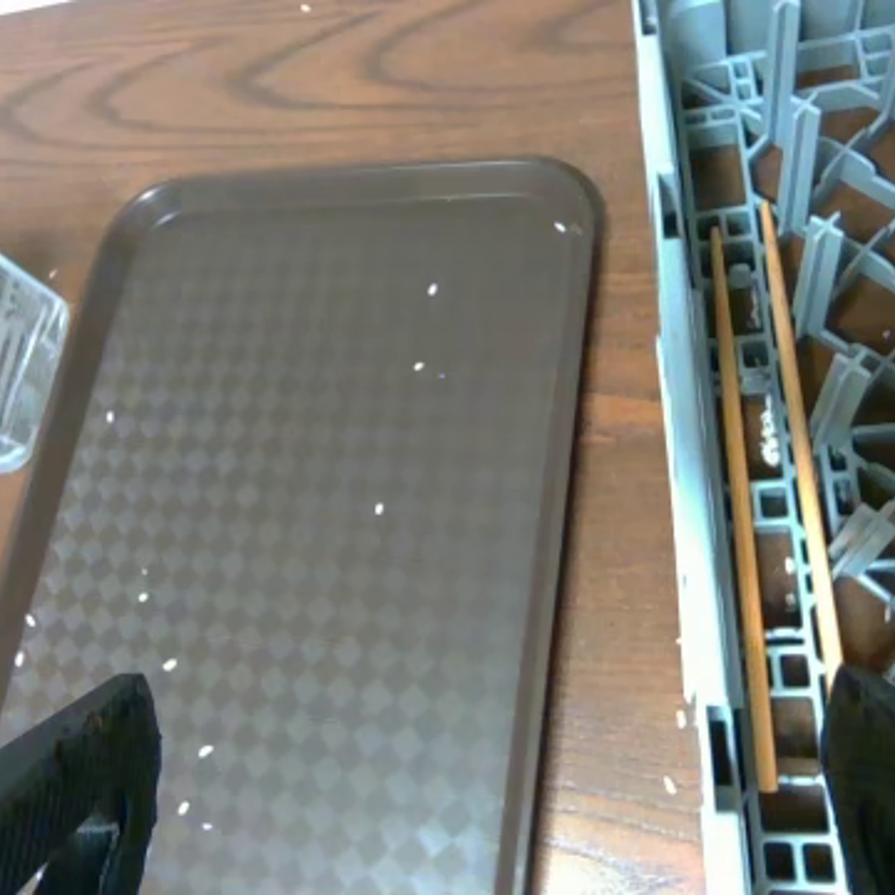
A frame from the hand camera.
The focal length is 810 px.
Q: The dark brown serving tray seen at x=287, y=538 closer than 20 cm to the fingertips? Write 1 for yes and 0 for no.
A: 0
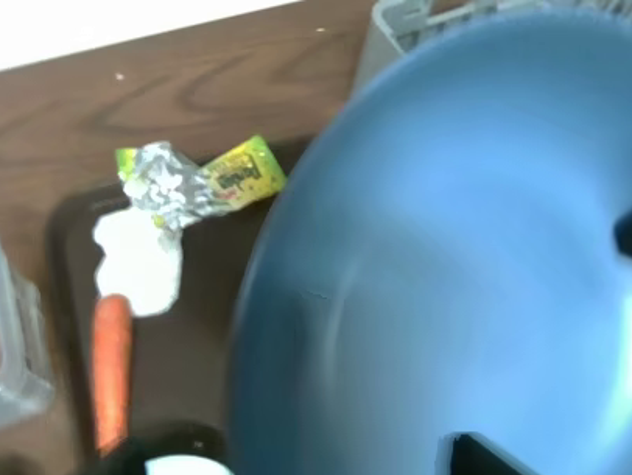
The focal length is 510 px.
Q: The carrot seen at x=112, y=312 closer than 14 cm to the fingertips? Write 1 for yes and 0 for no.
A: 0
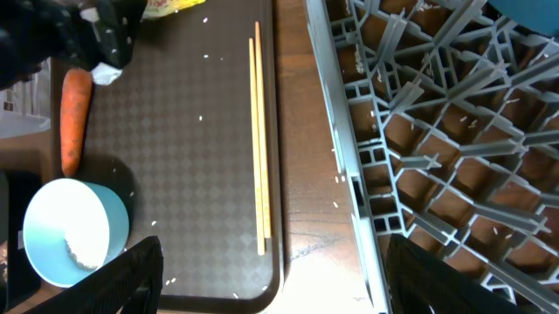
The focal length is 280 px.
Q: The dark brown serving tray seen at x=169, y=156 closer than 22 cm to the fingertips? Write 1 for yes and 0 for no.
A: 0
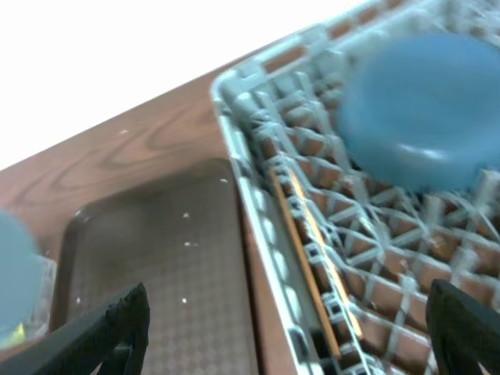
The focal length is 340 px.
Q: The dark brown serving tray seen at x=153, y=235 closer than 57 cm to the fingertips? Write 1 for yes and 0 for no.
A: 1
